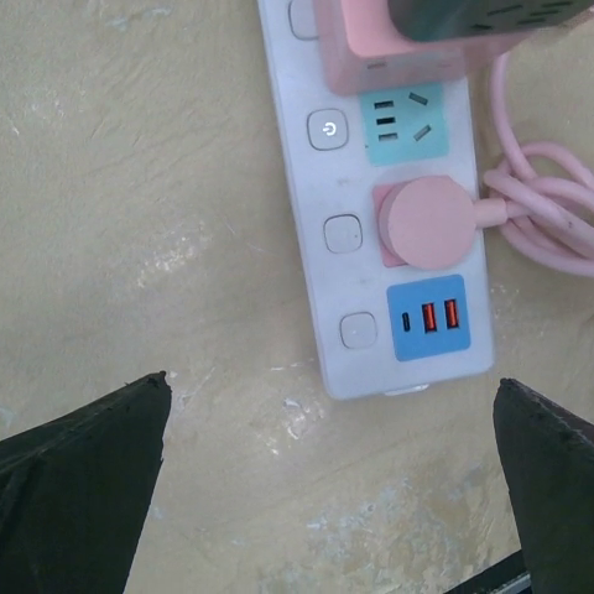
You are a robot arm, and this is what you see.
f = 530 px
What 3D move in camera directions (left/right, up/down, forward/back) takes the white power strip at (401, 316) to the position of the pink power block at (376, 61)?
Answer:
Left 1.3 cm; up 7.7 cm; back 7.4 cm
If the gripper wants to line up with the round pink plug at (427, 219), which way should it move laterally?
Answer:
Right
To get to the round pink plug at (427, 219), what vertical direction in the photo does the white power strip at (401, 316) need to move in?
Answer:
Up
